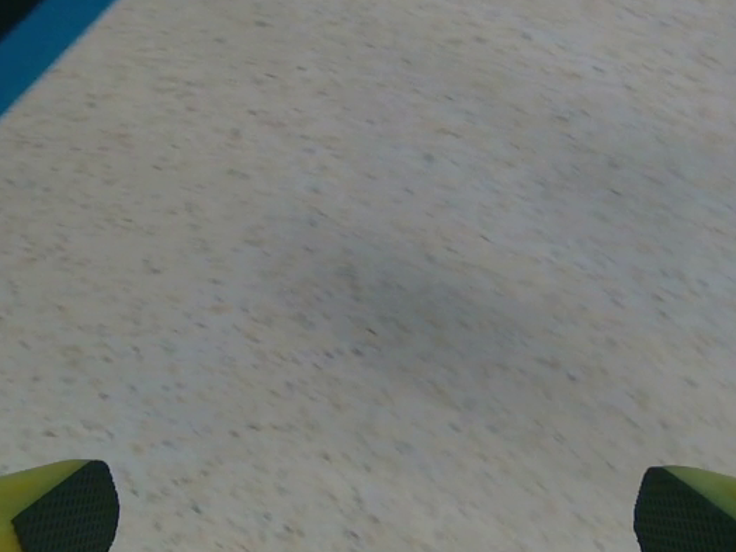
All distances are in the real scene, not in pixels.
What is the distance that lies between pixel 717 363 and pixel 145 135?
305mm

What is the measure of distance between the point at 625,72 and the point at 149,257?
278 millimetres

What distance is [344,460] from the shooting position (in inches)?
8.89

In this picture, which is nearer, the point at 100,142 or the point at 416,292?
the point at 416,292

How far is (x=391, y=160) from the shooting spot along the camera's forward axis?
28.9cm

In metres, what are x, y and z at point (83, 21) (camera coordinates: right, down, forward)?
(-0.179, -0.160, 0.344)

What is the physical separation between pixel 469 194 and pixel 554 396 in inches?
4.23

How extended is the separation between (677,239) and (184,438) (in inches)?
9.75

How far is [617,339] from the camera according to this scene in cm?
24.6

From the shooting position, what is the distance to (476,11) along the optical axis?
33.3cm

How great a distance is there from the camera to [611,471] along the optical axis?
0.728ft

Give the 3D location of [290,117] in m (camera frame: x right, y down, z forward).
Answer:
(-0.043, -0.087, 0.302)

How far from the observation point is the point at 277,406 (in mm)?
236

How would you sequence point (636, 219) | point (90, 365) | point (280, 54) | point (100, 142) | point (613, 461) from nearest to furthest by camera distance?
point (613, 461), point (90, 365), point (636, 219), point (100, 142), point (280, 54)

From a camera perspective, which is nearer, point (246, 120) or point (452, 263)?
point (452, 263)

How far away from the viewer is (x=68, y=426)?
0.23 m

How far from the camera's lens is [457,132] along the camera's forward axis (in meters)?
0.29
